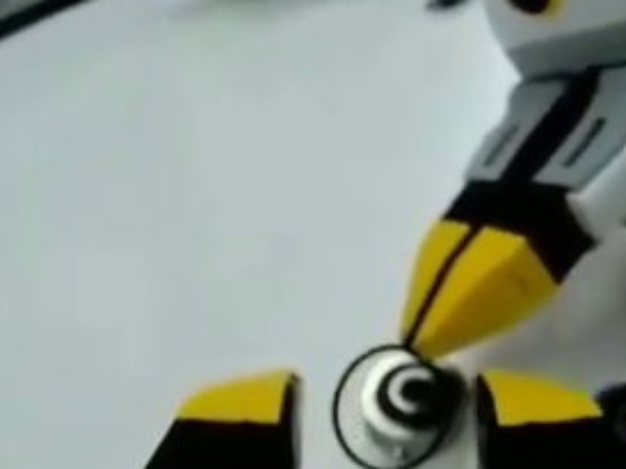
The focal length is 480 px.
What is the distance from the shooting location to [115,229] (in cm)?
30.5

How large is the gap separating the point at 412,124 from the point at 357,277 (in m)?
0.17

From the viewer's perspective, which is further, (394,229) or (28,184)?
(28,184)

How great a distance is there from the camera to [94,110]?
46.3 cm

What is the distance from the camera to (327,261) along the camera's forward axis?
265 millimetres

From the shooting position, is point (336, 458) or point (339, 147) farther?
point (339, 147)

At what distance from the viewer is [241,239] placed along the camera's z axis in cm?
28.6

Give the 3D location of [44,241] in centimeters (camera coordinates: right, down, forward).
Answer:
(-18.7, 1.2, 30.3)

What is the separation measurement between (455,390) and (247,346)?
9.8cm

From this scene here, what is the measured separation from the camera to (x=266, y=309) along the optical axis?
0.799ft

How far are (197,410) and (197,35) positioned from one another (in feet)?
2.03

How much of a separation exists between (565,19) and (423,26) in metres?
0.44

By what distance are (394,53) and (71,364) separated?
0.43 metres

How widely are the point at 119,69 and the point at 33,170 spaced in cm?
22.9

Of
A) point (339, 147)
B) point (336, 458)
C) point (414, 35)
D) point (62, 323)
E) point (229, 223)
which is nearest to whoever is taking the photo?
point (336, 458)

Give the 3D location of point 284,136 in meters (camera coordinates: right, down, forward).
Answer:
(-0.023, -0.076, 0.375)

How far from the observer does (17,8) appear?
5.680ft

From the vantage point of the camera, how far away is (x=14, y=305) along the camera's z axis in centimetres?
25.8

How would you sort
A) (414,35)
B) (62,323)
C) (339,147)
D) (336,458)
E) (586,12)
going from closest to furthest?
(586,12) → (336,458) → (62,323) → (339,147) → (414,35)

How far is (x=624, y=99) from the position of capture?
13.9cm

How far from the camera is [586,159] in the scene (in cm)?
13.7

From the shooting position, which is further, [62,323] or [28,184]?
[28,184]

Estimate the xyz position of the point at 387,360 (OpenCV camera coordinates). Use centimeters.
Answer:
(3.2, 5.7, 21.1)
